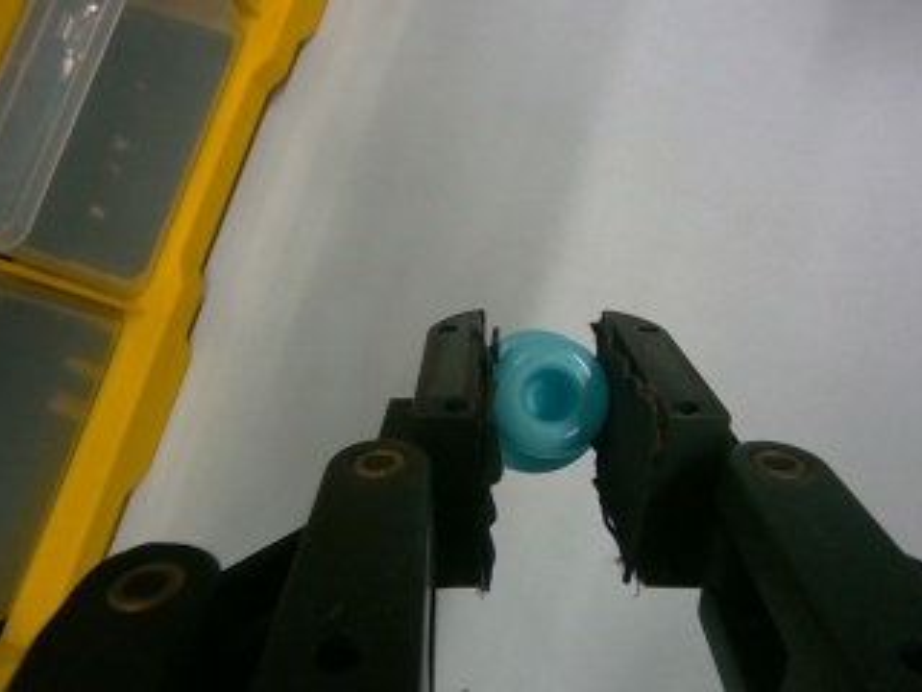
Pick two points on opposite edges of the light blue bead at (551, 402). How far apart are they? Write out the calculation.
Physical size ≈ 2.1 cm
Edges: (546, 470), (556, 335)
Apparent size = √((556 − 546)² + (470 − 335)²) = 135 px
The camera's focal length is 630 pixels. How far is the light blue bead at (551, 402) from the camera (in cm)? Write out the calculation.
Depth = focal length × physical size / apparent size = 630 × 2.1 / 135 = 9.8 cm
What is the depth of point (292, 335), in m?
0.244
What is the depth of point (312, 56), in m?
0.262
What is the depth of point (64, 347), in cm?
20.0
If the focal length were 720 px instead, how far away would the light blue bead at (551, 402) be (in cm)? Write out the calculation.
Depth = focal length × physical size / apparent size = 720 × 2.1 / 135 = 11.2 cm
